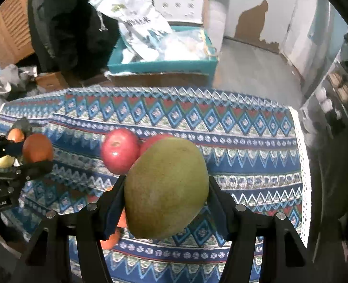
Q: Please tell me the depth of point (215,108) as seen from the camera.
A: 28.5 cm.
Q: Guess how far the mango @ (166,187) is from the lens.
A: 8.1 cm.
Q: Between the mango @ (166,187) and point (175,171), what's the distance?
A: 1.1 cm.
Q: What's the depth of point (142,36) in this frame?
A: 39.4 cm.
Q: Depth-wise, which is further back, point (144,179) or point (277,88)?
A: Point (277,88).
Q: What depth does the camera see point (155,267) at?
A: 16.1 cm.
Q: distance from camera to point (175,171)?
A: 8.5 cm.
